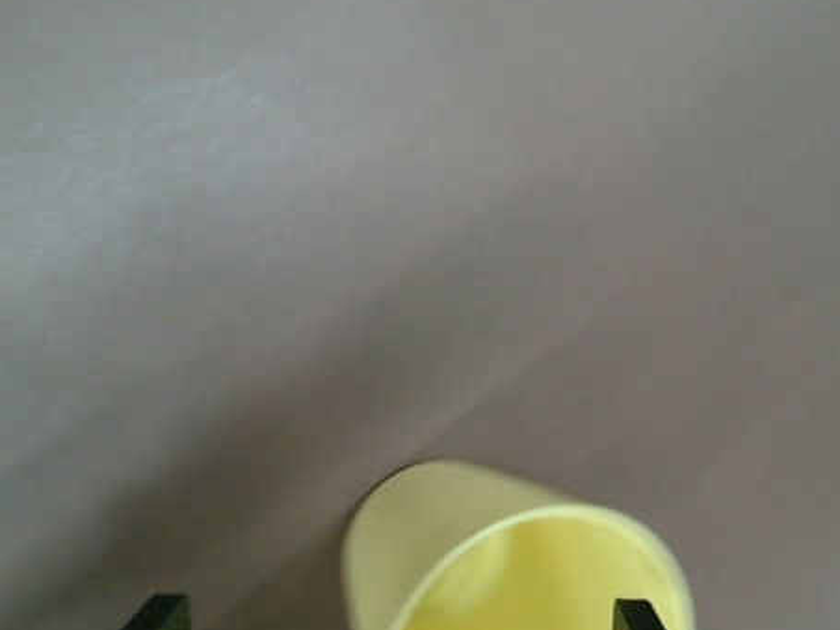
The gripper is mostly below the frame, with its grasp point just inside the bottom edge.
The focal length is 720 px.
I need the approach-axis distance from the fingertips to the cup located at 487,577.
I'd say 2.6in.
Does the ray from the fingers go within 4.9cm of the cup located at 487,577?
yep
